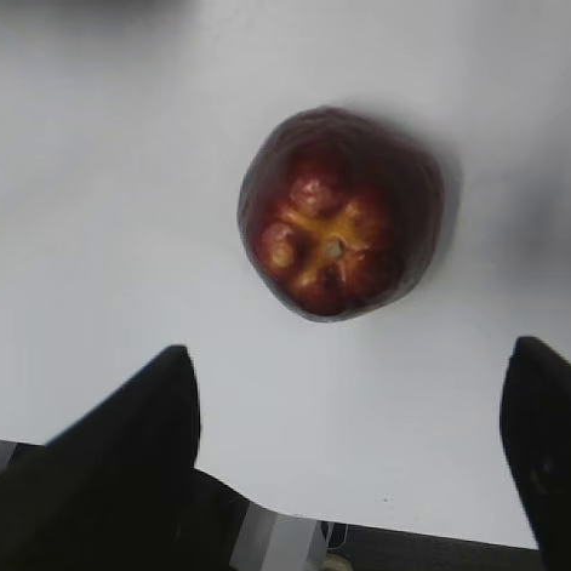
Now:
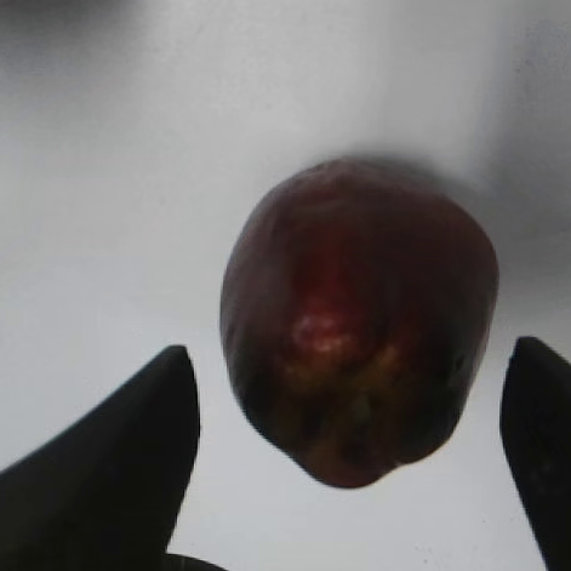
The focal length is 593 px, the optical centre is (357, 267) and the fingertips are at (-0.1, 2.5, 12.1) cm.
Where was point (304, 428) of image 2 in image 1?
[294, 260]
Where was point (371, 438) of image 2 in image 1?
[340, 272]
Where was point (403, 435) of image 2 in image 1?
[361, 273]
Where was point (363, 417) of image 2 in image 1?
[335, 256]
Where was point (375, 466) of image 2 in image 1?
[342, 293]
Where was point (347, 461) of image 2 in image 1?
[322, 288]
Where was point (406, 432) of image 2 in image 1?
[364, 270]
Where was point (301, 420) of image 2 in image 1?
[292, 253]
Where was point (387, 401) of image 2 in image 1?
[351, 245]
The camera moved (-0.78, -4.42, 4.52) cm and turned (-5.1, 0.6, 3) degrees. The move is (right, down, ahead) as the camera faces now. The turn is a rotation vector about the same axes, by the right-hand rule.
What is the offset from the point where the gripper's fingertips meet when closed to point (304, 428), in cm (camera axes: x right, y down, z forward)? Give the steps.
Same point in image 1: (294, 260)
Lens distortion: small
With the camera's turn undone = (294, 260) rotated by (5.1, -0.6, -3) degrees = (286, 210)
Shift in y = 210 - 428 = -218 px
Pixels from centre = 210 - 267 = -57 px
Depth = (focal length · move down - pixels from centre · move ahead) / shift = (593 · (-4.42) - (-57) · 4.52) / (-218) = (-2621.06 - (-257.64)) / (-218) = -2363.42 / (-218) = 10.8 cm
Right of the camera = (x - centre x) · depth / focal length = (304 - 357) · 10.8 / 593 = -1.0 cm
Down from the camera = (y - centre y) · depth / focal length = (428 - 267) · 10.8 / 593 = 2.9 cm
From the fingertips = (right, down, depth) - fingertips = (-1.0, 2.9, 10.8) - (-0.1, 2.5, 12.1) = (-0.9, 0.4, -1.3) cm
Between the fingers? yes
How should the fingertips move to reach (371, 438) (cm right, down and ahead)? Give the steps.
Same point in image 1: (340, 272)
Lens distortion: small
With the camera's turn undone = (340, 272) rotated by (5.1, -0.6, -3) degrees = (333, 220)
Shift in y = 220 - 438 = -218 px
Pixels from centre = 220 - 267 = -47 px
Depth = (focal length · move down - pixels from centre · move ahead) / shift = (593 · (-4.42) - (-47) · 4.52) / (-218) = (-2621.06 - (-212.44)) / (-218) = -2408.62 / (-218) = 11.0 cm
Right of the camera = (x - centre x) · depth / focal length = (371 - 357) · 11.0 / 593 = 0.3 cm
Down from the camera = (y - centre y) · depth / focal length = (438 - 267) · 11.0 / 593 = 3.2 cm
From the fingertips = (right, down, depth) - fingertips = (0.3, 3.2, 11.0) - (-0.1, 2.5, 12.1) = (0.4, 0.7, -1.1) cm
Between the fingers? yes
